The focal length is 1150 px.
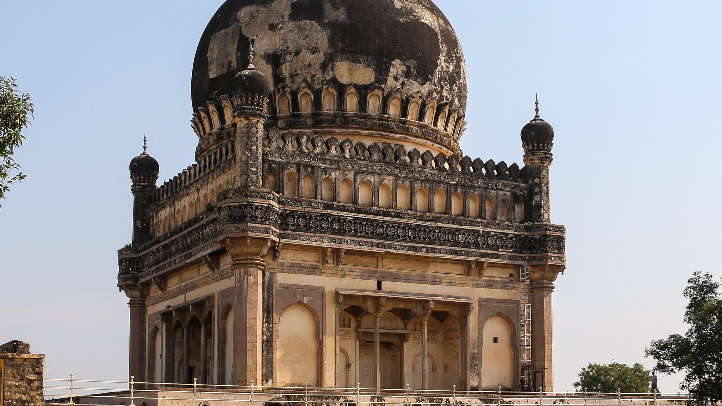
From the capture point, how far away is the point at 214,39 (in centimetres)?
3666

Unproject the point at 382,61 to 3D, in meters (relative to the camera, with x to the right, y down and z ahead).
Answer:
(0.67, -4.33, 35.17)

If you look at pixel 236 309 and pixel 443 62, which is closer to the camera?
pixel 236 309

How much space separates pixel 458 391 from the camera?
30.7 m

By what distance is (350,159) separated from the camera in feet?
106

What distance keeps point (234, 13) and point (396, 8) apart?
5.14 meters

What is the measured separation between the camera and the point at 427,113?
118 feet

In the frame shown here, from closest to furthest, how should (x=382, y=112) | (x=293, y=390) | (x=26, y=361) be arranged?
1. (x=26, y=361)
2. (x=293, y=390)
3. (x=382, y=112)

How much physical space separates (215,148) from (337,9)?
5.99m

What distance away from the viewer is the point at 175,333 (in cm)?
3595

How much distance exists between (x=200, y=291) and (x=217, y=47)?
8.19 metres

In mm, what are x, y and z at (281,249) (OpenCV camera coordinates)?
(-2115, 1236, 30830)

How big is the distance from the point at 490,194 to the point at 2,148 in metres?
15.3

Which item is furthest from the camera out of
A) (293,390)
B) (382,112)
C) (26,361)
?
(382,112)

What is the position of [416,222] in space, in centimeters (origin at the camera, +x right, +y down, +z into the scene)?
(155, 55, 3235)

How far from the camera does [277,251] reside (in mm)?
30501

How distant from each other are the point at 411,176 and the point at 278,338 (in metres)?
6.19

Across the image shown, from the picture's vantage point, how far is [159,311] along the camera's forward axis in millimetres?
36108

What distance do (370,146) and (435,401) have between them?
7.73 metres

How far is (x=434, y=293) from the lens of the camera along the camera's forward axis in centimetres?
3257

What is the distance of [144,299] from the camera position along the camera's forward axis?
37.7 meters

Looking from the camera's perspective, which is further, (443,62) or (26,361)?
(443,62)

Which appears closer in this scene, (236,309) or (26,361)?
(26,361)
